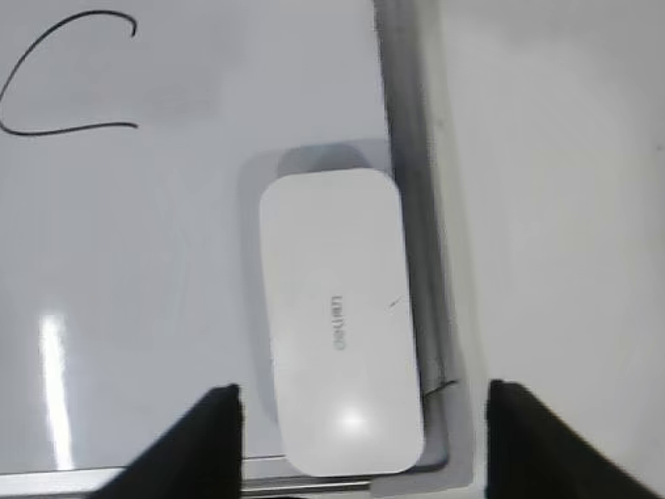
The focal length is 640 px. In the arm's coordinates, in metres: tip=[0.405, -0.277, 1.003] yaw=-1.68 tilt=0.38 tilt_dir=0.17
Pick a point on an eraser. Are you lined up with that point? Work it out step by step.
Eraser: at (337, 321)
Spot straight below the gripper: (391, 328)
Error right in the picture ≈ -0.022 m
Error up in the picture ≈ 0.003 m
Picture right, in the arm's axes = (cos(yaw), sin(yaw)) = (cos(-1.68), sin(-1.68)) = (-0.109, -0.994)
Picture up, in the arm's axes = (-sin(yaw), cos(yaw)) = (0.994, -0.109)
Move = error right × picture right + error up × picture up = -0.022 × (-0.109, -0.994) + 0.003 × (0.994, -0.109) = (0.005, 0.022) m
New position = tip + move = (0.405, -0.277) + (0.005, 0.022) = (0.410, -0.255) m
Length of the move = √(0.005² + 0.022²) = 0.023 m
Lined up (within 0.02 m)? 0.023 ≥ 0.02, so no
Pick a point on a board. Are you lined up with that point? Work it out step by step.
Board: at (600, 235)
Spot straight below the gripper: (391, 328)
Error right in the picture ≈ 0.095 m
Error up in the picture ≈ 0.040 m
Picture right, in the arm's axes = (cos(yaw), sin(yaw)) = (cos(-1.68), sin(-1.68)) = (-0.109, -0.994)
Picture up, in the arm's axes = (-sin(yaw), cos(yaw)) = (0.994, -0.109)
Move = error right × picture right + error up × picture up = 0.095 × (-0.109, -0.994) + 0.040 × (0.994, -0.109) = (0.029, -0.099) m
New position = tip + move = (0.405, -0.277) + (0.029, -0.099) = (0.434, -0.376) m
Length of the move = √(0.029² + (-0.099)²) = 0.103 m
Lined up (within 0.02 m)? 0.103 ≥ 0.02, so no
